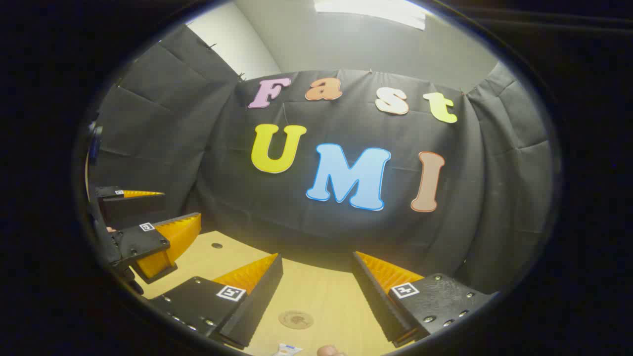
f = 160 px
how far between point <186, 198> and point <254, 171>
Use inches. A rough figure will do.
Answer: Close to 23 inches.
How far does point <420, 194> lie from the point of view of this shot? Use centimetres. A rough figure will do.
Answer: It's roughly 57 centimetres from the lens.
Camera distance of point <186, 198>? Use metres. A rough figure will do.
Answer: Point <186, 198> sits about 0.82 metres away.
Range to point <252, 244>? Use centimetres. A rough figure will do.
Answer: Depth: 74 centimetres.
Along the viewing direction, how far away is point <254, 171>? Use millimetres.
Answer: Around 825 millimetres.
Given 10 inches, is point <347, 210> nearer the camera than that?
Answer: No
